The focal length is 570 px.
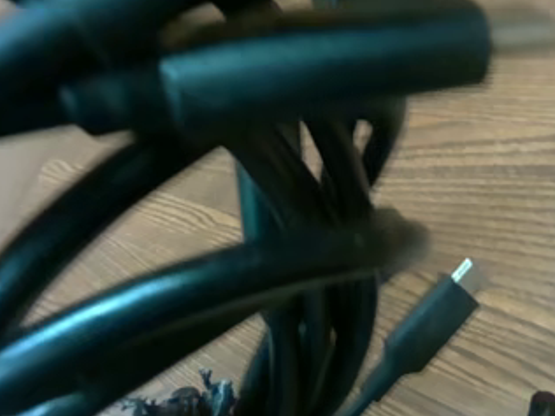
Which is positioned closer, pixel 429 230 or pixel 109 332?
pixel 109 332

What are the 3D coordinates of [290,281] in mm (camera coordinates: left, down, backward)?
(-2, 10, -77)

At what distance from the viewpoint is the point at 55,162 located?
37.35 inches

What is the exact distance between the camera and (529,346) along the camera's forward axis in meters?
0.307

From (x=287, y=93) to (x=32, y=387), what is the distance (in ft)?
0.157

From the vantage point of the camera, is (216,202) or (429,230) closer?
(429,230)

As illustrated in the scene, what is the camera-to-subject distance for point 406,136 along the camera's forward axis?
449 millimetres

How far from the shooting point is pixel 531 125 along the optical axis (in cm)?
37.1

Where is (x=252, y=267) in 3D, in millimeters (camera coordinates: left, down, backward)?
(3, 8, -76)

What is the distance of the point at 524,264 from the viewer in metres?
0.331

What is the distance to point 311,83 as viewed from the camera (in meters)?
0.067

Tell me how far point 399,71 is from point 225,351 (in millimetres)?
442

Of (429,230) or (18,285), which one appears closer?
(18,285)

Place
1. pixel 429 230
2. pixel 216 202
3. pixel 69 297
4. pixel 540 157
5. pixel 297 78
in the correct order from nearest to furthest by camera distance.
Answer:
pixel 297 78 < pixel 540 157 < pixel 429 230 < pixel 216 202 < pixel 69 297

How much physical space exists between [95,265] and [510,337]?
20.42 inches

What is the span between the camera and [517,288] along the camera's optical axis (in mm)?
327

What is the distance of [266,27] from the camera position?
0.069 meters

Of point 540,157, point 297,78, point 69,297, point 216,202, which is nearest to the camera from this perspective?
point 297,78

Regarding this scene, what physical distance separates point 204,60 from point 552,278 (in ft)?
0.999

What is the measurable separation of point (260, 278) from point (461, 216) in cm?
33.0

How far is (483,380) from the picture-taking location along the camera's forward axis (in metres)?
0.318

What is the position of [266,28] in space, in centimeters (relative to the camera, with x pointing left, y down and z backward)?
(0.1, -2.1, -6.8)

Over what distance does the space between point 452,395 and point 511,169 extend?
0.154m
